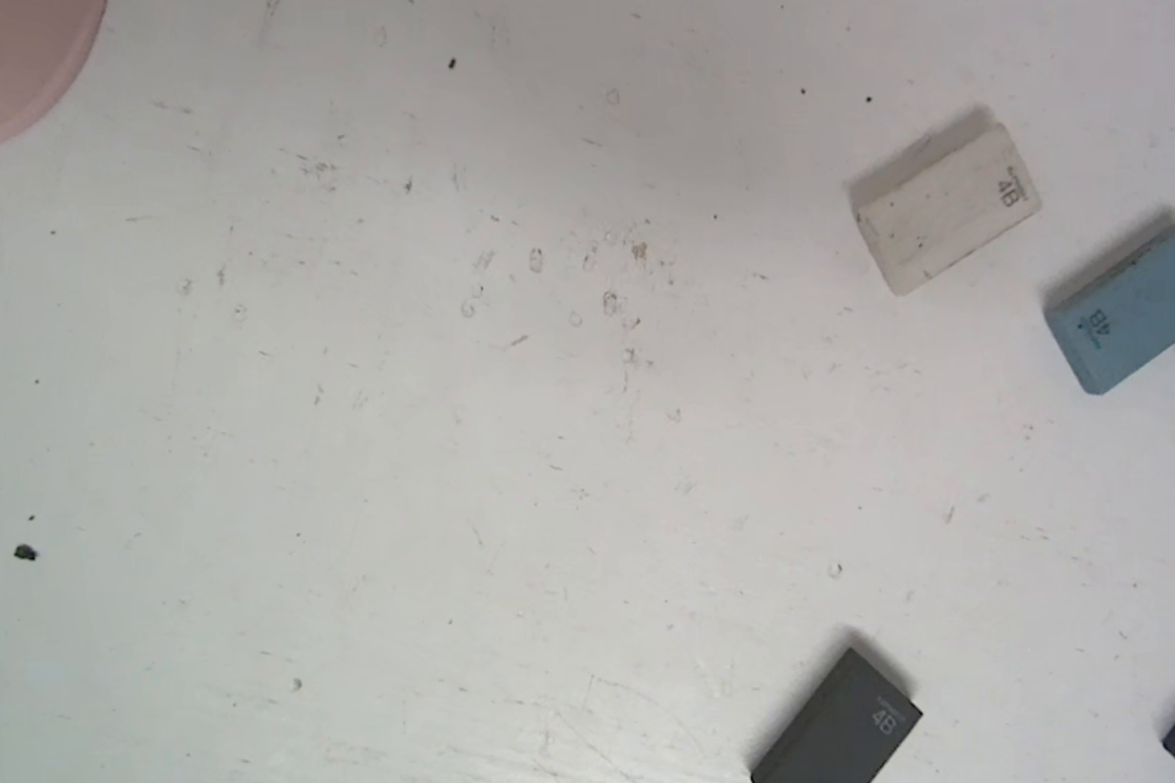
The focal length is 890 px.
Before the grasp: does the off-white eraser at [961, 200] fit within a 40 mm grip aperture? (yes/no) Yes.
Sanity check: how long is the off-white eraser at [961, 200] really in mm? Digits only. 46
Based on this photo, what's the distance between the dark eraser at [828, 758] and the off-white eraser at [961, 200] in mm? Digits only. 144
